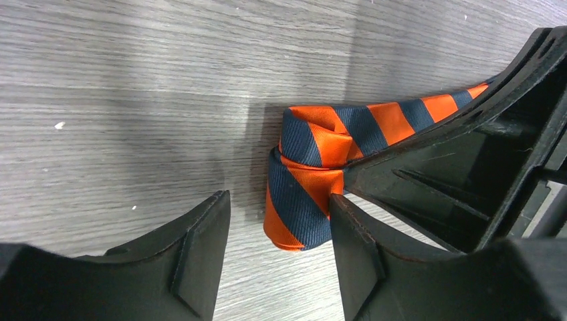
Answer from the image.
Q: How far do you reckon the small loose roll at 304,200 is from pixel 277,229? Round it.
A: 0.02 m
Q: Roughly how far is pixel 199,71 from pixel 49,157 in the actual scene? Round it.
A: 0.07 m
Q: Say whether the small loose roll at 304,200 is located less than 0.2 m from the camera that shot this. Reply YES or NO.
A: YES
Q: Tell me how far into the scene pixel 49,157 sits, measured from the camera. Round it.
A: 0.11 m
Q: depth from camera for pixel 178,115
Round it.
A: 0.13 m
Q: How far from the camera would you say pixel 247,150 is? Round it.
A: 0.15 m
